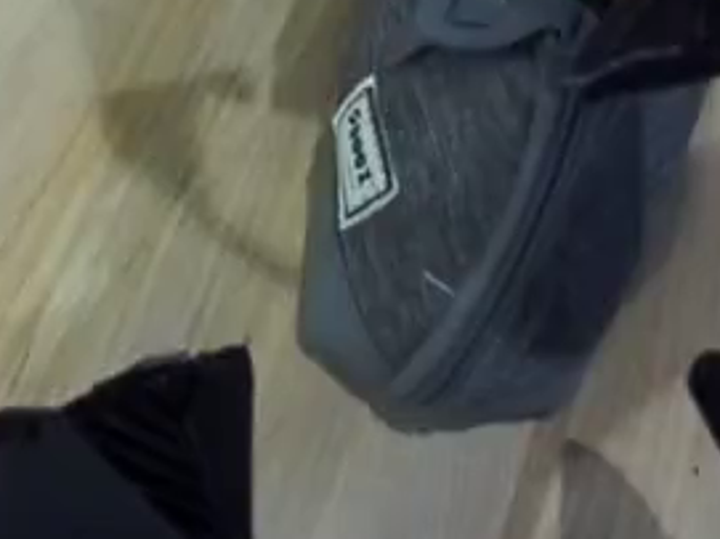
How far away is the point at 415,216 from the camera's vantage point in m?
0.233

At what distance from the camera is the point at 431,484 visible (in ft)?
0.845

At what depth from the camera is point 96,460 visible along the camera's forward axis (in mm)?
142

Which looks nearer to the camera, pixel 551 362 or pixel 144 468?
pixel 144 468

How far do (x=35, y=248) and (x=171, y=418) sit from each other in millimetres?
129

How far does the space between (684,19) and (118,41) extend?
194mm

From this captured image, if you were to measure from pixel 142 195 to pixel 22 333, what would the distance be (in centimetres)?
5.5

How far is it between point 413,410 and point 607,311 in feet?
0.188

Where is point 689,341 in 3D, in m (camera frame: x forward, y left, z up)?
(0.295, -0.095, -0.021)

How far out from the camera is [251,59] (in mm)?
313

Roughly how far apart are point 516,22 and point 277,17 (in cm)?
13.1

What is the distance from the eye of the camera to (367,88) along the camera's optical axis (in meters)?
0.255

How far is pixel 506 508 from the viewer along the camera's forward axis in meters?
0.259

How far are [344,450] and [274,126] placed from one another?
0.347 feet

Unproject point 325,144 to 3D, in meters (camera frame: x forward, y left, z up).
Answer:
(0.284, 0.010, 0.036)

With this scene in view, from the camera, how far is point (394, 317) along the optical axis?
235mm

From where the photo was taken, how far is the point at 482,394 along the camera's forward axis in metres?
0.238

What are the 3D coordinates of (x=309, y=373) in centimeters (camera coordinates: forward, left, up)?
(26.5, 1.4, -2.9)

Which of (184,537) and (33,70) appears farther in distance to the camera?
(33,70)

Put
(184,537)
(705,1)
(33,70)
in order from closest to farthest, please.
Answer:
(184,537) → (705,1) → (33,70)

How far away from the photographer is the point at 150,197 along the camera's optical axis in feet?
0.924

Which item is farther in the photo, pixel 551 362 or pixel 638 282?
pixel 638 282

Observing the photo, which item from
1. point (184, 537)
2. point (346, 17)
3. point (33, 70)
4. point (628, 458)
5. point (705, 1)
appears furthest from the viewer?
point (346, 17)
